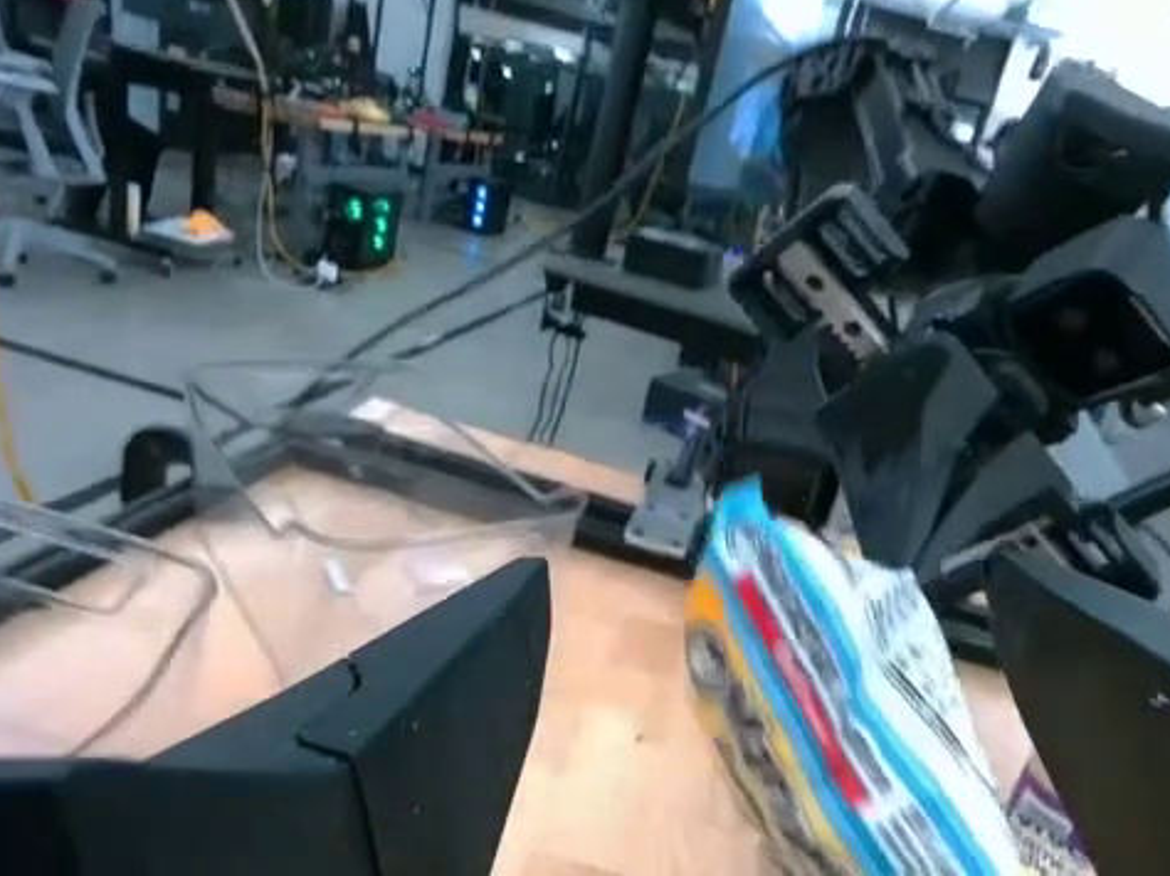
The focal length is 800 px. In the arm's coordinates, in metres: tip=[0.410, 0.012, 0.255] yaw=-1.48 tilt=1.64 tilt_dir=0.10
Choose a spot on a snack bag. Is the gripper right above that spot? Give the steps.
Snack bag: pixel (828, 699)
Going straight down, the gripper lands: below the image
Offset right in the image ≈ 0.037 m
Offset up in the image ≈ 0.065 m
Image right, in the arm's axes = (cos(yaw), sin(yaw)) = (cos(-1.48), sin(-1.48)) = (0.091, -0.996)
Image up, in the arm's axes = (-sin(yaw), cos(yaw)) = (0.996, 0.091)
Move = offset right × image right + offset up × image up = 0.037 × (0.091, -0.996) + 0.065 × (0.996, 0.091) = (0.068, -0.031) m
Goal = tip + move = (0.410, 0.012) + (0.068, -0.031) = (0.478, -0.019) m
Distance to move = √(0.068² + (-0.031)²) = 0.075 m
Lined up (within 0.02 m)? 0.075 ≥ 0.02, so no
